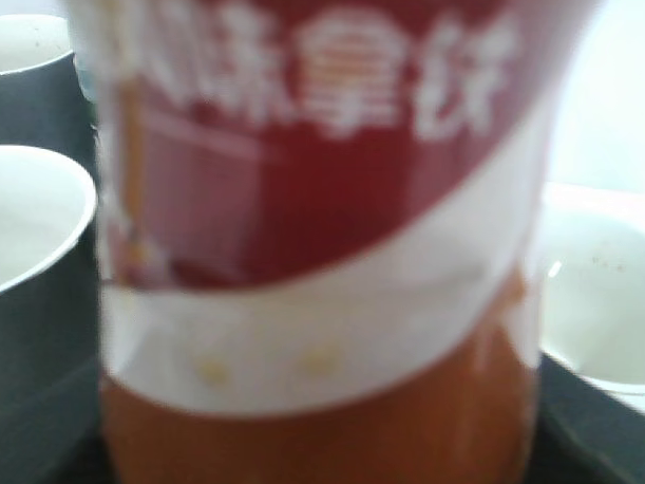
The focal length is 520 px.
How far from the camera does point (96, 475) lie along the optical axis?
0.204 ft

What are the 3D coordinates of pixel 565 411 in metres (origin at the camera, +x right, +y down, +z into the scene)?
(0.034, 0.023, 0.073)

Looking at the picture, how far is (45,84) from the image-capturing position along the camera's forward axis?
0.230m

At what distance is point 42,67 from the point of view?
22.6 cm

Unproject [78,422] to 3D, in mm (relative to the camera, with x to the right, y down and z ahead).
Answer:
(-33, 24, 71)

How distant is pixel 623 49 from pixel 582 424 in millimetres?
281

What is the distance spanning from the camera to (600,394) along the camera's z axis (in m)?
0.078

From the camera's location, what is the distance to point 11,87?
22.2 cm

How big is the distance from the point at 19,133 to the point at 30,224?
0.073 metres

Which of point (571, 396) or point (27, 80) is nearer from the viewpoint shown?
point (571, 396)

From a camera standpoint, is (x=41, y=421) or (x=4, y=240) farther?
(x=4, y=240)

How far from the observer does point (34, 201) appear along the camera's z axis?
180 millimetres

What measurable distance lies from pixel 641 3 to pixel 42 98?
303 mm

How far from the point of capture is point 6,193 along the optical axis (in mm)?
180

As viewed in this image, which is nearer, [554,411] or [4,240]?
[554,411]

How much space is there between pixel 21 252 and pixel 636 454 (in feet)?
0.624

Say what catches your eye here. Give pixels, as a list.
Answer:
- bottle (322, 252)

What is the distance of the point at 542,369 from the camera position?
0.087 metres
